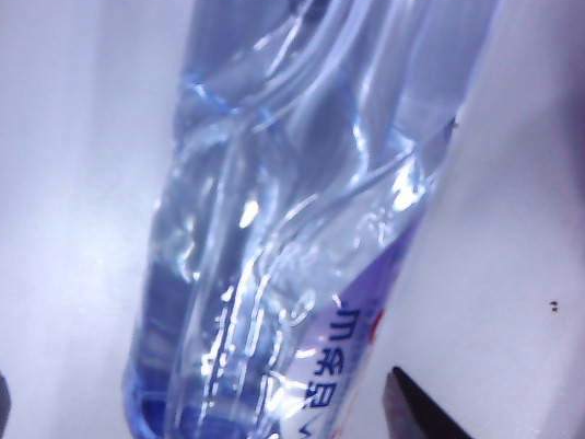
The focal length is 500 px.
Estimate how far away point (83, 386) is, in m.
0.174
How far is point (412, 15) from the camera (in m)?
0.121
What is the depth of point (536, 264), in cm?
13.4
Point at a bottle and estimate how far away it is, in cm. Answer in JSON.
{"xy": [341, 23], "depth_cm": 12.3}
